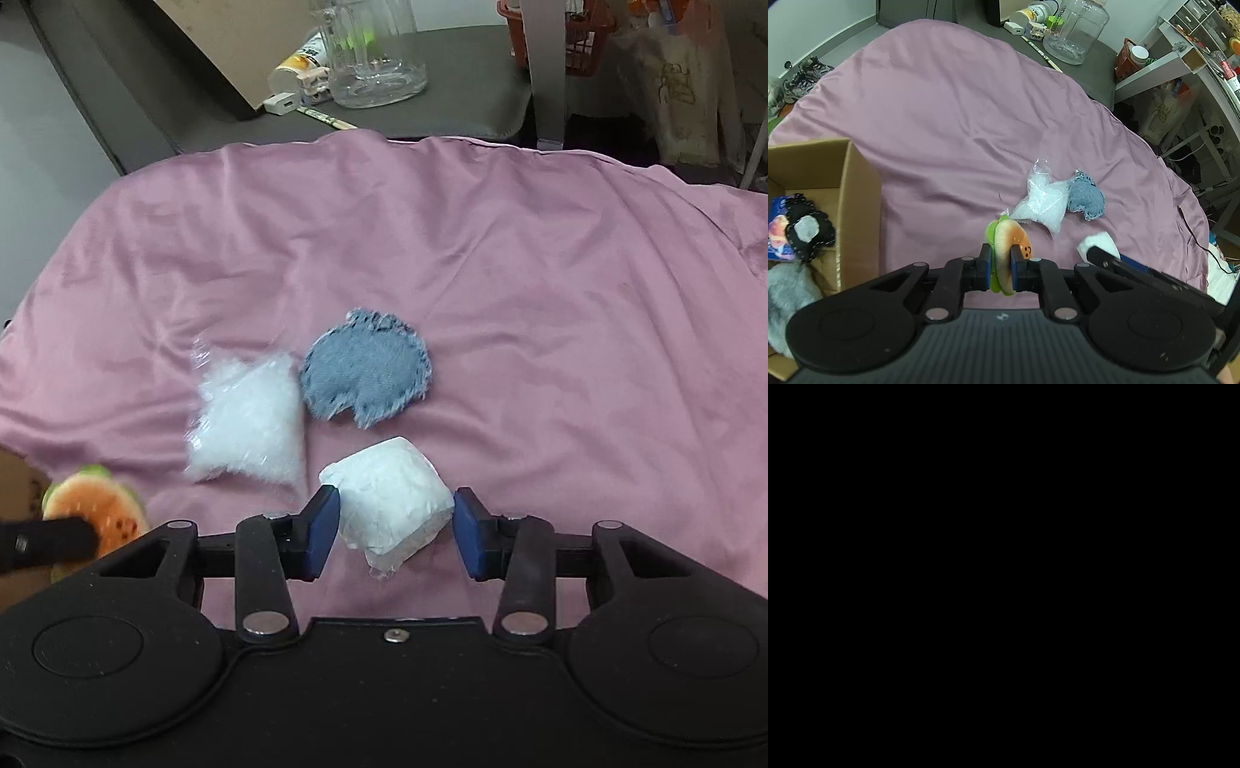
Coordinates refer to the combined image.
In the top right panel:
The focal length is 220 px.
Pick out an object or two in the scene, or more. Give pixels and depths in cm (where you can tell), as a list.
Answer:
- pink cloth (944,117): 25.9 cm
- plush hamburger toy (1008,236): 14.7 cm
- open cardboard box (850,190): 12.8 cm
- dark toy (806,227)
- glass jar (1077,30)

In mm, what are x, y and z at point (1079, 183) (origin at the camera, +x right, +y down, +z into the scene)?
(96, -17, 261)

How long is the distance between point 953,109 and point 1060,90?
0.618ft

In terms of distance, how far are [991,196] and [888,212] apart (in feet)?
0.369

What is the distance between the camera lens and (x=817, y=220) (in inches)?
6.19

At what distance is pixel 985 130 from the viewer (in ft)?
0.878

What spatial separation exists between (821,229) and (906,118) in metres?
0.165

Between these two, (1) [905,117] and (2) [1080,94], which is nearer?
(1) [905,117]

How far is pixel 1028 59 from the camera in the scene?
1.124 feet

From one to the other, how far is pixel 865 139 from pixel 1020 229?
0.208 metres

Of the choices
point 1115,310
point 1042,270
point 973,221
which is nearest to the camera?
point 1115,310

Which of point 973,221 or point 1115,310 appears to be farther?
point 973,221

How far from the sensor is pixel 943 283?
7.8cm

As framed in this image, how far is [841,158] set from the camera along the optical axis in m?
0.144

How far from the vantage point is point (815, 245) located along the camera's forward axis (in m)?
0.150

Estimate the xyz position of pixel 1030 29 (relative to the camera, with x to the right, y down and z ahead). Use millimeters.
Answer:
(71, -424, 434)

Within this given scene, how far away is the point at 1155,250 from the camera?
277 mm

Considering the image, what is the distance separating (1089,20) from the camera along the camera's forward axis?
33.8 cm
